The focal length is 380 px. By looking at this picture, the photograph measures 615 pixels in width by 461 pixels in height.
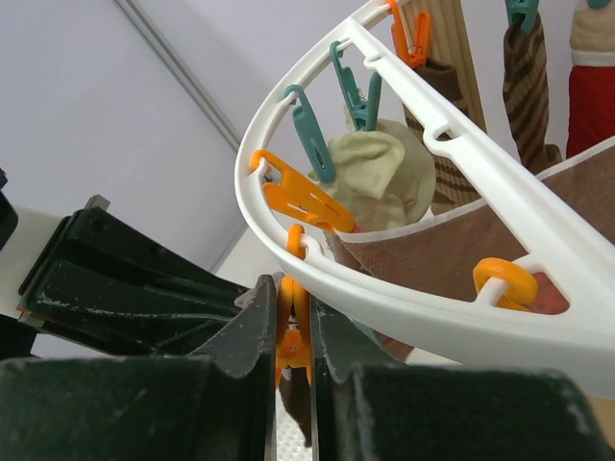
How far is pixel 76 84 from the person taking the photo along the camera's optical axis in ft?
2.346

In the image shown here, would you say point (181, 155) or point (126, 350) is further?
point (181, 155)

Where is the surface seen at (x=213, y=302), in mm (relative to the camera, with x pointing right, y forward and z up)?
(-51, 205, -37)

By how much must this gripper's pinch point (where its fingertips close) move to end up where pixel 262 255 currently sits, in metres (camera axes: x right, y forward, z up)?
(-0.097, 0.706, -0.030)

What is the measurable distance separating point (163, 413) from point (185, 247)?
0.962m

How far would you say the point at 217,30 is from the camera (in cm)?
69.1

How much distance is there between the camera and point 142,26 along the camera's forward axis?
763 millimetres

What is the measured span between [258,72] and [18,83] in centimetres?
42.2

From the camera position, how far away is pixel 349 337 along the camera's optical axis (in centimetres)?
8.7

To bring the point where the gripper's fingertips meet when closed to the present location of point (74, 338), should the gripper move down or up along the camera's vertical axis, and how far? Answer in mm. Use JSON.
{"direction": "down", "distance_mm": 34}

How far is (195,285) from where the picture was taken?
0.207 meters

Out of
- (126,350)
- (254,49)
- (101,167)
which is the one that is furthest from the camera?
(101,167)

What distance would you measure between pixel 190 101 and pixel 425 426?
959 mm

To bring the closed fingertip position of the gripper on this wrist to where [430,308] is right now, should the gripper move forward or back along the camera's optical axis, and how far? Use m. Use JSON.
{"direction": "back", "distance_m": 0.052}

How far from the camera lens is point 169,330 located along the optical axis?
20.0 centimetres

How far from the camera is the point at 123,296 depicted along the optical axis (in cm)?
18.9

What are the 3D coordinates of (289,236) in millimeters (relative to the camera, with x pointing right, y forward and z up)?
(-6, 132, -1)

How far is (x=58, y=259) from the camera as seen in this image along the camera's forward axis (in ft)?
0.612

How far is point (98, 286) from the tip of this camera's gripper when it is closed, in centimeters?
10.7

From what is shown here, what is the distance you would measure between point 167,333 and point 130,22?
31.34 inches

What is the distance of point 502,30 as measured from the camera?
0.438 m

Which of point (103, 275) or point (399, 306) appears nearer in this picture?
point (399, 306)

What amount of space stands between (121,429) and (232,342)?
2.11 inches

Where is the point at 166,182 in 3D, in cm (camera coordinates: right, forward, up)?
(-32.9, 87.9, 11.9)

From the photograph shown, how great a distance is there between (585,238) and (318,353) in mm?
72

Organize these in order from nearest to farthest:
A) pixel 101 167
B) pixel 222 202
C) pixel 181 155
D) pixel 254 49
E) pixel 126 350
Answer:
pixel 126 350 → pixel 254 49 → pixel 101 167 → pixel 181 155 → pixel 222 202

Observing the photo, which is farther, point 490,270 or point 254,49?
point 254,49
